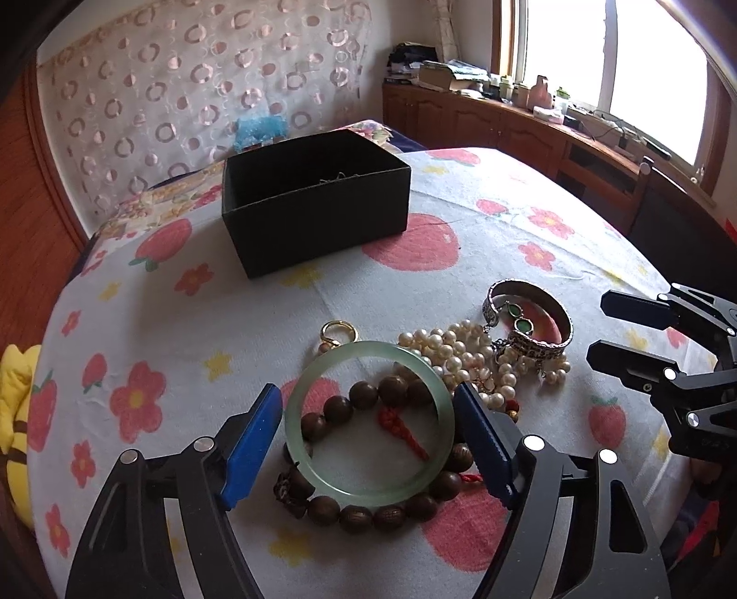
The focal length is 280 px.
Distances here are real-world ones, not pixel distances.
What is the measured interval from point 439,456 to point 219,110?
212.2 centimetres

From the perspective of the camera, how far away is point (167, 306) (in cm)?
17.8

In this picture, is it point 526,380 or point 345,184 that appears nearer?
point 526,380

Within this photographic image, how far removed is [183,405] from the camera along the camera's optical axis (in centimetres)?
13.0

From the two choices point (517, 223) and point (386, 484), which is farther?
point (517, 223)

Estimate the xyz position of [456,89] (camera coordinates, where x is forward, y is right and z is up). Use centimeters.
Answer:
(122.2, 52.0, 131.6)

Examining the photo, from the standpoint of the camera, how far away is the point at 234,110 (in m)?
1.390

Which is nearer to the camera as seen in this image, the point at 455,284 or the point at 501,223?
the point at 455,284

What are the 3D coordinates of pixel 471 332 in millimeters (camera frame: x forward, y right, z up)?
(150, 57, -10)

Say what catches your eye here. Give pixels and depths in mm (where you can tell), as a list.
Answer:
- open black box [316,203]: 166 mm
- pale green jade bangle [369,426]
- engraved silver cuff [530,323]: 153 mm
- small gold ring clasp [339,333]
- dark wooden bead bracelet [364,512]

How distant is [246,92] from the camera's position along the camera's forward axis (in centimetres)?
133.7

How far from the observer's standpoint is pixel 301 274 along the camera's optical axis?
0.627 ft

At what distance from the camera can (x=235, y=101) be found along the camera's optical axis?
4.409 ft

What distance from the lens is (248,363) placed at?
5.85 inches

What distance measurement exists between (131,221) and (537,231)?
125.6cm

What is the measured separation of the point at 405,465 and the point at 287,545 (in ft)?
0.218

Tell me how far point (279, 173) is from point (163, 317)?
170mm

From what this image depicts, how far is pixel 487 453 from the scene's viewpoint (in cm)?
7.3
